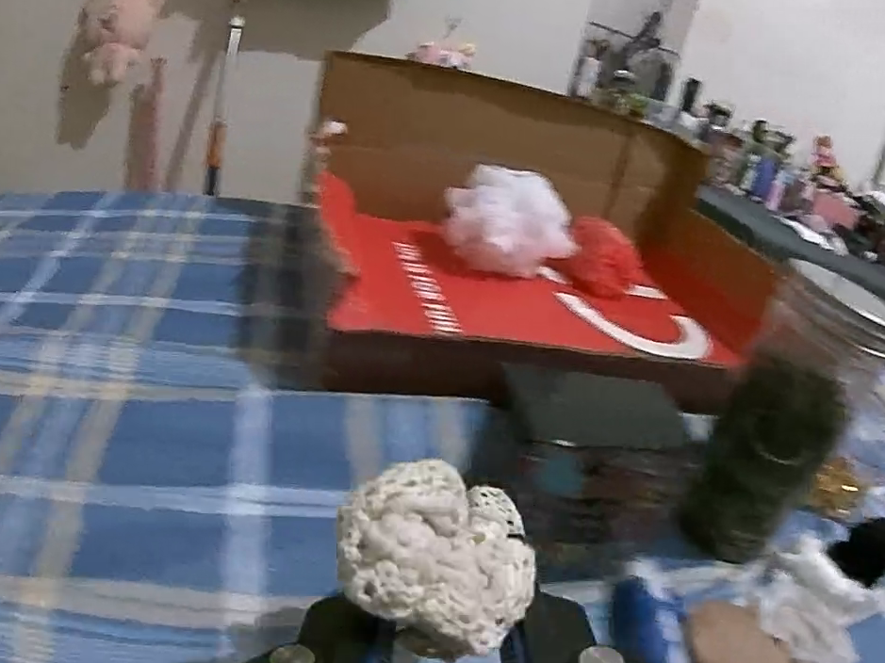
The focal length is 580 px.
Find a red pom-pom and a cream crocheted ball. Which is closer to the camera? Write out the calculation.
Red pom-pom: at (605, 254), depth ≈ 42.8 cm
Cream crocheted ball: at (434, 570), depth ≈ 8.7 cm
Comparison: 8.7 < 42.8
Answer: cream crocheted ball
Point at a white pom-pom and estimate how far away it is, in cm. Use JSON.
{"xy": [509, 217], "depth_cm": 38.9}
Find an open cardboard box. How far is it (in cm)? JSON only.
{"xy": [518, 309], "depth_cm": 37.8}
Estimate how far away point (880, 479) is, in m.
0.326
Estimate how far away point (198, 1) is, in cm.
95.5
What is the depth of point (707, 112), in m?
1.147
